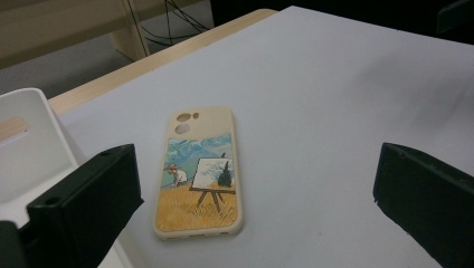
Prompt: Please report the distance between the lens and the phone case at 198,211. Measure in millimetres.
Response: Looks like 216 millimetres.

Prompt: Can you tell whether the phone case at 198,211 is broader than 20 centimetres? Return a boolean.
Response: False

